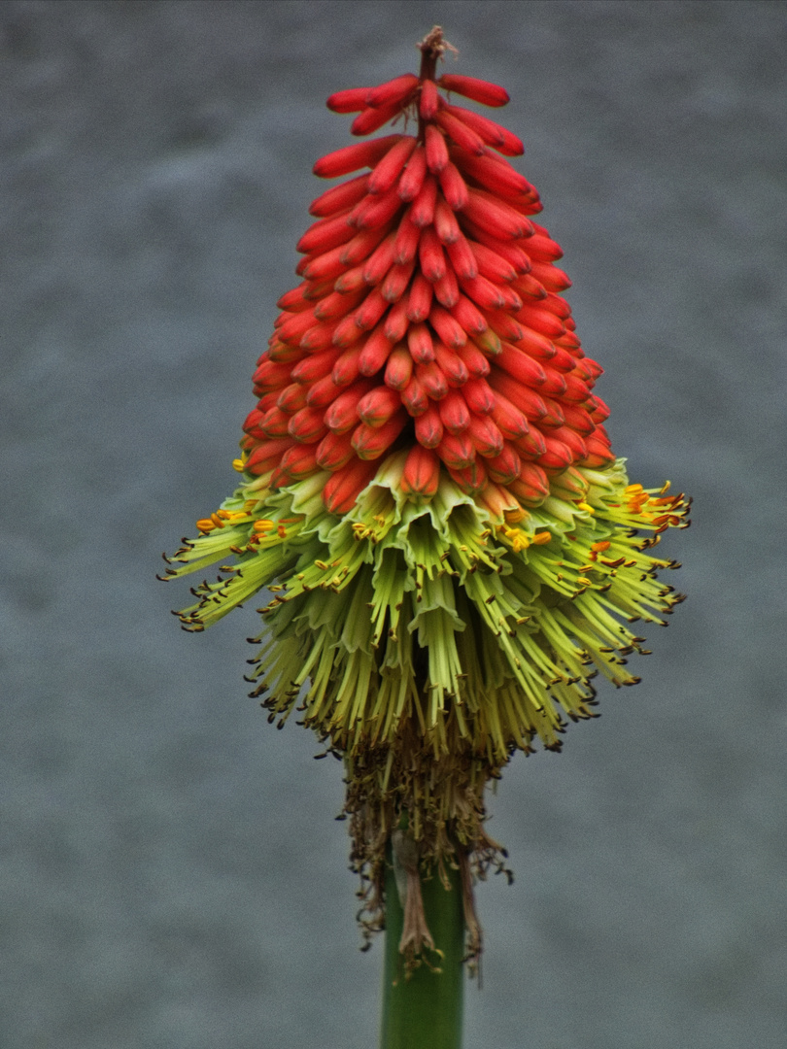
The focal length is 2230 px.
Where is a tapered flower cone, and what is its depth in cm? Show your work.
Pixel: (431, 481)
Edge pixels: (425, 47), (437, 864)
Size in the image = sqrt((437 - 425)^2 + (864 - 47)^2) = 817 px
Real size ≈ 15.8 cm
Distance from the camera = focal length * real size / size in the image = 2230 * 15.8 / 817 = 43.1 cm
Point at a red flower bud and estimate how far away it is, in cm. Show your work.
Pixel: (354, 157)
Edge pixels: (314, 172), (401, 136)
Size in the image = sqrt((401 - 314)^2 + (172 - 136)^2) = 94 px
Real size ≈ 1.8 cm
Distance from the camera = focal length * real size / size in the image = 2230 * 1.8 / 94 = 42.7 cm
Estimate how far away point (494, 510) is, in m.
0.425
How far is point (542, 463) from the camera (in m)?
0.432
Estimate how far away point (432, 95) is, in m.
0.421
